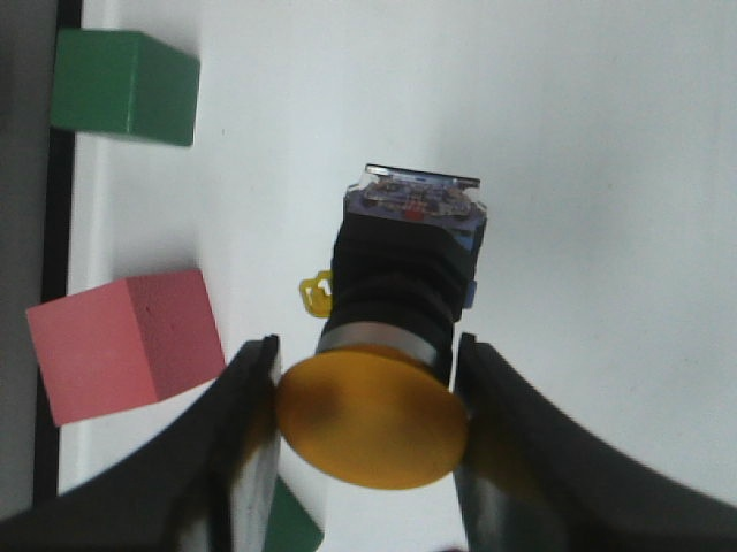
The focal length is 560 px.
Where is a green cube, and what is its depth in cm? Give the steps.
Position in the image: (123, 83)
Opposite edges: (119, 135), (132, 31)
Size in pixels = √((132 − 119)² + (135 − 31)²) = 105 px
Physical size ≈ 4.9 cm
Distance = focal length × physical size ÷ size in pixels = 560 × 4.9 ÷ 105 = 26.1 cm
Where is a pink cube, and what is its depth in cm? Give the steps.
Position in the image: (127, 344)
Opposite edges: (110, 283), (143, 403)
Size in pixels = √((143 − 110)² + (403 − 283)²) = 124 px
Physical size ≈ 5.6 cm
Distance = focal length × physical size ÷ size in pixels = 560 × 5.6 ÷ 124 = 25.3 cm
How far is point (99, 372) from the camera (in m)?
0.26
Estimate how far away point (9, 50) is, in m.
0.29
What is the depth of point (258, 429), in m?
0.10
